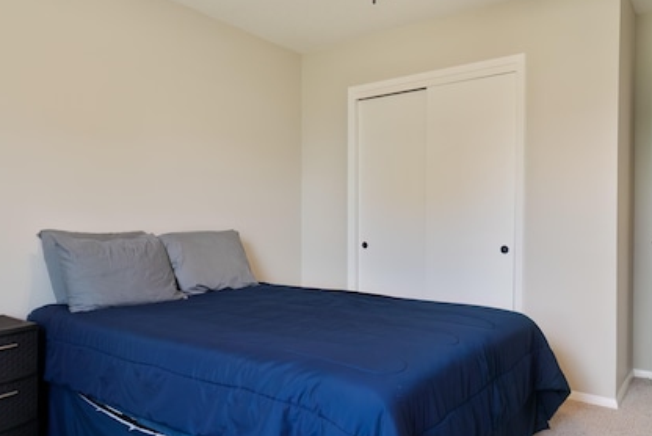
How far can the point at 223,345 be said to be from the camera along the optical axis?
1.82m

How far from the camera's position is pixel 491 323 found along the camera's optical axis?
2195 mm

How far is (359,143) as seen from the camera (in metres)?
4.17

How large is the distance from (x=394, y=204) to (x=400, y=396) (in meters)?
2.65

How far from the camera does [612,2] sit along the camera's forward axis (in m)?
3.08

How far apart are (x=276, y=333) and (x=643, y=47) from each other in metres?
3.29

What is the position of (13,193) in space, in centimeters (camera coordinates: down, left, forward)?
(-12, 155, 255)

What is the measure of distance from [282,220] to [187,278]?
53.6 inches

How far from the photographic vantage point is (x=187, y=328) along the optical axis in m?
2.07

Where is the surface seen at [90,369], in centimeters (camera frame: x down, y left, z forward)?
(63, 98, 210)

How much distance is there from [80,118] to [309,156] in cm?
199

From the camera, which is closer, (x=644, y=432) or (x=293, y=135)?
(x=644, y=432)

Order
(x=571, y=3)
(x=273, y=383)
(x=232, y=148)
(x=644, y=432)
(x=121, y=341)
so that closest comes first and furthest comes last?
(x=273, y=383)
(x=121, y=341)
(x=644, y=432)
(x=571, y=3)
(x=232, y=148)

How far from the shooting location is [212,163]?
3650 mm

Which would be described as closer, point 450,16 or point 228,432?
point 228,432

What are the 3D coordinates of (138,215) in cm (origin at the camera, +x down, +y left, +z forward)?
(-1, 113, 313)

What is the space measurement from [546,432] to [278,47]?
10.8 ft

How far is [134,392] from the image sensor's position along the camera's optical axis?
1917 millimetres

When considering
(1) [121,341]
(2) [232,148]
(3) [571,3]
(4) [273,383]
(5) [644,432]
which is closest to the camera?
(4) [273,383]

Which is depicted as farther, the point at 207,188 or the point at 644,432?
the point at 207,188

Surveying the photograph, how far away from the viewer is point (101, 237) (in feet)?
8.98

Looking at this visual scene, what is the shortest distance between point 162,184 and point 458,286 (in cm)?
209

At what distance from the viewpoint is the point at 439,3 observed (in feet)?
11.4
